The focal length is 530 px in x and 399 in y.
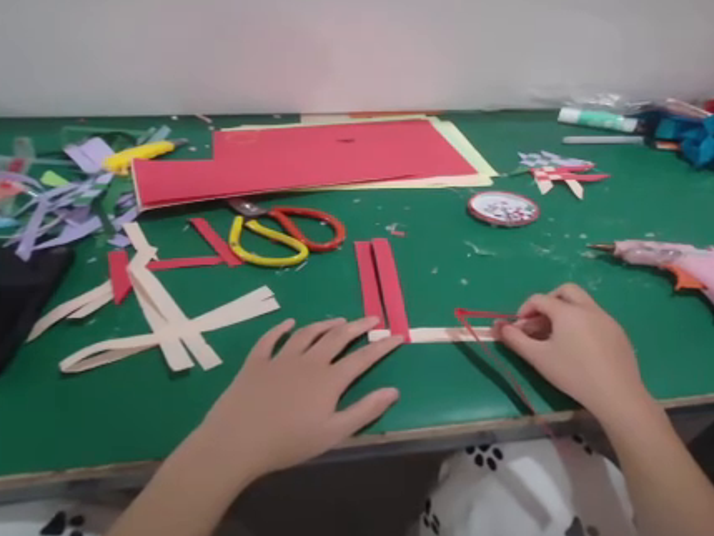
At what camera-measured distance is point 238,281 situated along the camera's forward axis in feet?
1.481

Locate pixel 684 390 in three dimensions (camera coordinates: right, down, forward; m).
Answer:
(0.233, 0.114, 0.374)

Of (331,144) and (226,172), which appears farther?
(331,144)

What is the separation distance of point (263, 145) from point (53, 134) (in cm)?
26.1

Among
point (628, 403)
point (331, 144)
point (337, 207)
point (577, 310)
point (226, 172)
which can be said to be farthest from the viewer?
point (331, 144)

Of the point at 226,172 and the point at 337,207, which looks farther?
the point at 226,172

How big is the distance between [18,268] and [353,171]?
0.339m

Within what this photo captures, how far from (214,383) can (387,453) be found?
0.129 m

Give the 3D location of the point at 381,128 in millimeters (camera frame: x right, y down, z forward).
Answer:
(35, -262, 718)

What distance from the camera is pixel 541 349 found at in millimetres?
359

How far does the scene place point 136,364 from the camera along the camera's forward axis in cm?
38.8

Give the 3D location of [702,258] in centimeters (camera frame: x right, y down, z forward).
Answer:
(30.4, -1.0, 43.8)

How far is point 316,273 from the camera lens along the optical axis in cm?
45.9

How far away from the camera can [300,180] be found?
589mm

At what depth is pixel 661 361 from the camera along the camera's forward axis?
1.281 ft

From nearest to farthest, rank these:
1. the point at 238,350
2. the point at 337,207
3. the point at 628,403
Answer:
the point at 628,403
the point at 238,350
the point at 337,207

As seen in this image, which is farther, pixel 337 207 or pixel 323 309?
pixel 337 207

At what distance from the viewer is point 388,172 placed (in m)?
0.603

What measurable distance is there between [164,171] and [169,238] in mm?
147

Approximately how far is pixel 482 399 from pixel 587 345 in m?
0.082

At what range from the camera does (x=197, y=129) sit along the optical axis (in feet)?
2.315

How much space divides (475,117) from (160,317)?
0.579m

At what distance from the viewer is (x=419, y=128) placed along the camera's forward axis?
2.352 ft
